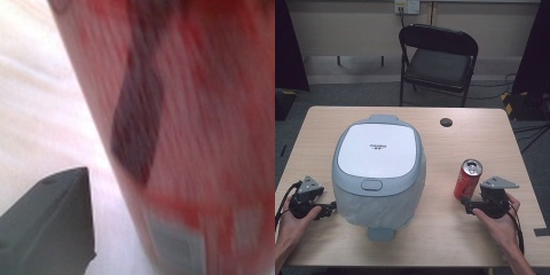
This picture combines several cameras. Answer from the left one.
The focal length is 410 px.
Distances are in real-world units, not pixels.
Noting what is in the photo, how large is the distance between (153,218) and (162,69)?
0.049 meters

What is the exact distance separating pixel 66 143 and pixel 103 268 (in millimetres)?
57

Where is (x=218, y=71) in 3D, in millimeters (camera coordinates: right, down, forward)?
(13, -10, 64)

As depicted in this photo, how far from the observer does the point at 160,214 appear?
0.329ft

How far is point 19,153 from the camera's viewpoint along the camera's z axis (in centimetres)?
17.3

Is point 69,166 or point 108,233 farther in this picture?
point 69,166

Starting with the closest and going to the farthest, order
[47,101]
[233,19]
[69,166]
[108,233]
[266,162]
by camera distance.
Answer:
[233,19], [266,162], [108,233], [69,166], [47,101]

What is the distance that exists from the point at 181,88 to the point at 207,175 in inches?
0.90

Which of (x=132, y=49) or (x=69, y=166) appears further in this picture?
(x=69, y=166)

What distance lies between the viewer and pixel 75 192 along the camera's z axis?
87 millimetres

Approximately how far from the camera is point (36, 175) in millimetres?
164

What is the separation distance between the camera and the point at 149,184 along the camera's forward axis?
0.305 ft

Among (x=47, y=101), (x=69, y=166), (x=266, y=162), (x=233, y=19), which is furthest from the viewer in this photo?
(x=47, y=101)

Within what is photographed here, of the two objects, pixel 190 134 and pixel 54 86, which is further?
pixel 54 86

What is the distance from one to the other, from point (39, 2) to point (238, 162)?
18.7 cm

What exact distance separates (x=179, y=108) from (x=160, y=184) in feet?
0.081

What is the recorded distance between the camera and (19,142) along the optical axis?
17.6 centimetres

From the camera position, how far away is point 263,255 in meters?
0.113

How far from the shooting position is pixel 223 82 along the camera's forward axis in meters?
0.065

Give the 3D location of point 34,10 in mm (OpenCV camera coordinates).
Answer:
(-53, -67, 231)

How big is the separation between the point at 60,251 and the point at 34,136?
0.103 m

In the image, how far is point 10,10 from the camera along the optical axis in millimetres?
233

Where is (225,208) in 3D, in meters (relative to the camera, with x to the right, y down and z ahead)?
(0.020, 0.016, 0.091)
